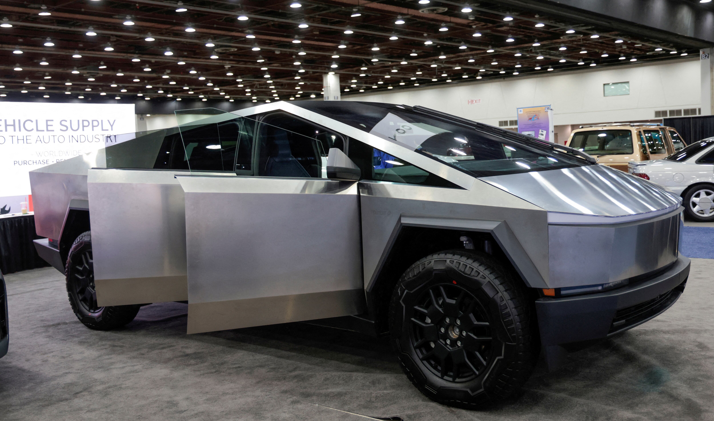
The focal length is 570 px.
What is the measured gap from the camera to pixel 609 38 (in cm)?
1738

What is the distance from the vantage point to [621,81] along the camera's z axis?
2367cm

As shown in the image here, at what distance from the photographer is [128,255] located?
3.42 m

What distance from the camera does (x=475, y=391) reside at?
8.16ft

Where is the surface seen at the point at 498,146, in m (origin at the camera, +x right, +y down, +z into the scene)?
(0.74, -0.33, 3.01)

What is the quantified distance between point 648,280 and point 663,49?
20.6m

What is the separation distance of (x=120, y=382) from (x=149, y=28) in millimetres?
13544

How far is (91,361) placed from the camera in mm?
3492

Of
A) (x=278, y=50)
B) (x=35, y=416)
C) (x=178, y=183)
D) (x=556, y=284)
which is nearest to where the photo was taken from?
(x=556, y=284)

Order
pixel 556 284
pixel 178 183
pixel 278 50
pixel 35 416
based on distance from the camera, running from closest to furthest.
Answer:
pixel 556 284, pixel 35 416, pixel 178 183, pixel 278 50

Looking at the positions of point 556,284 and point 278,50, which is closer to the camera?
point 556,284

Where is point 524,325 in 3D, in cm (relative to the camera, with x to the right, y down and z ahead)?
(69, 47, 237)

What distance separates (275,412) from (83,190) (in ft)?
7.88

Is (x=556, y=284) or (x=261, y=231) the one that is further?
(x=261, y=231)

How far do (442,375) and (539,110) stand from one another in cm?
1390

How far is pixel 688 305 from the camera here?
13.7 ft

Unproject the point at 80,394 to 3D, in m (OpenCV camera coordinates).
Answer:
(-1.44, 0.95, 2.98)

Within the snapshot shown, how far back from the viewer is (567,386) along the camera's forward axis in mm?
2826

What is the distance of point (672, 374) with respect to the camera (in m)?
2.90

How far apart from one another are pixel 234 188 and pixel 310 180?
372mm

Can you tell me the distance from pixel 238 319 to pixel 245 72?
21955 mm

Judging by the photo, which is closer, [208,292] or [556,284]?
[556,284]

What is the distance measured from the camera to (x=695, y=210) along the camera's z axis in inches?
351
